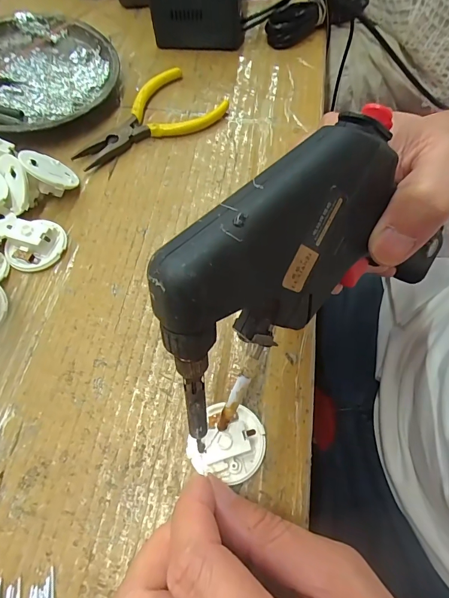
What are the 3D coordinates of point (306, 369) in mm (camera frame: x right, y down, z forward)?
(47, 40, 207)

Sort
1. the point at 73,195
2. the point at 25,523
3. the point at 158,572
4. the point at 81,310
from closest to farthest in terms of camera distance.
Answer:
the point at 158,572 < the point at 25,523 < the point at 81,310 < the point at 73,195

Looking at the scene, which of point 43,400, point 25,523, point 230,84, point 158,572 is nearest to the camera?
point 158,572

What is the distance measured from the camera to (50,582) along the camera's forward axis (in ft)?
0.534

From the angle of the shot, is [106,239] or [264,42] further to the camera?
[264,42]

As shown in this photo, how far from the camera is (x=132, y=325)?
21.8 centimetres

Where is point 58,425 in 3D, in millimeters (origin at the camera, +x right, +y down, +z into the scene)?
(-88, 67, 194)

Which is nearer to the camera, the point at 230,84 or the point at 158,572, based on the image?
the point at 158,572

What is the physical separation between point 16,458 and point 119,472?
5.4 cm

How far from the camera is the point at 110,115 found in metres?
0.295

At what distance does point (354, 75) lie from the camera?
0.649 metres

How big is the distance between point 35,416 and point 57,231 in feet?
0.382

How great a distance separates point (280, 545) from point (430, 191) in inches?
6.08

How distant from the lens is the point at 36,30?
1.052 ft

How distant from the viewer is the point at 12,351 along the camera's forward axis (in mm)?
210

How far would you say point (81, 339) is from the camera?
21.4 cm

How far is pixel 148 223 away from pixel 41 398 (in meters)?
0.128

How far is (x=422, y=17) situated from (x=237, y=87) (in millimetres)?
521

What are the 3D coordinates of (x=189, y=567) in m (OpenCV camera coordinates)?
(-0.011, 0.087, 0.117)

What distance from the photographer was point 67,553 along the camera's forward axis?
168mm

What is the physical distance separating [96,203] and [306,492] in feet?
0.738

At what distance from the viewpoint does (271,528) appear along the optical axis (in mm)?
152

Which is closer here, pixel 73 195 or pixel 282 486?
pixel 282 486
